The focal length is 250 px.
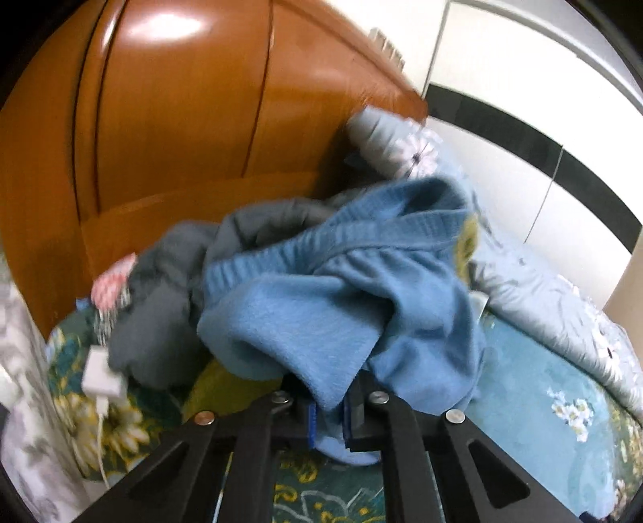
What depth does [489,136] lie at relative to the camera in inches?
45.94

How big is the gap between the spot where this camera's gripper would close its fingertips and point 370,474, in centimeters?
15.4

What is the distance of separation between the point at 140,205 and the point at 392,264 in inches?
12.40

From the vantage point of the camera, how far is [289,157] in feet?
1.40

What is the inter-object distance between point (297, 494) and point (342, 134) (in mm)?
650

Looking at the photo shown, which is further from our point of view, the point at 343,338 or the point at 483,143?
the point at 483,143

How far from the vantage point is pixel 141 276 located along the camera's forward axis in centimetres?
20.4

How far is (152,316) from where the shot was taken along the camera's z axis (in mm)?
166

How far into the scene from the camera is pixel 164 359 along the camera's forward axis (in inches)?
6.39

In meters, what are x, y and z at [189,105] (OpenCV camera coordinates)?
(-0.175, -0.231, 0.221)

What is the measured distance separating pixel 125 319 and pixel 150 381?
59 millimetres

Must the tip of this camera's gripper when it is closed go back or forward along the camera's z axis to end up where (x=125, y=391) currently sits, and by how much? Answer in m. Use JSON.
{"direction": "forward", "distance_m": 0.035}

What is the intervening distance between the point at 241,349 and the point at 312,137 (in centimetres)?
47.9

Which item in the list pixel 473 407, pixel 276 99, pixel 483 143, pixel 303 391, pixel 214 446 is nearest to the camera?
pixel 214 446

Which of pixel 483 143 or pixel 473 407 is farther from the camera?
pixel 483 143

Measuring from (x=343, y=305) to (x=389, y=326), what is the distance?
0.072ft

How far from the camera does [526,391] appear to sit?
30.4 centimetres

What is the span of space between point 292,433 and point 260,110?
415mm

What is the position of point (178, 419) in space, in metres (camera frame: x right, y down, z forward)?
(-0.137, 0.126, 0.175)

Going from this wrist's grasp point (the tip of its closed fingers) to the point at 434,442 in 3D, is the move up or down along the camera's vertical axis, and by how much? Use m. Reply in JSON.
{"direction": "down", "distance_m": 0.019}

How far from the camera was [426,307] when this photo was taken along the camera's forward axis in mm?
101

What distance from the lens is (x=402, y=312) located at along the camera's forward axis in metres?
0.10

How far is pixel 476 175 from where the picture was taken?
132.5cm

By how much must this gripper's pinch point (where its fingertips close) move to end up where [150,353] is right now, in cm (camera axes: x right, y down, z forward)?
(-13.9, 2.1, 2.4)

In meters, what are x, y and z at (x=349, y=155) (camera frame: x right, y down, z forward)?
(0.060, -0.323, 0.562)

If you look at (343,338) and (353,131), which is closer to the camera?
(343,338)

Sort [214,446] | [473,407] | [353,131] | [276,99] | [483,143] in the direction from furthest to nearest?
[483,143], [353,131], [276,99], [473,407], [214,446]
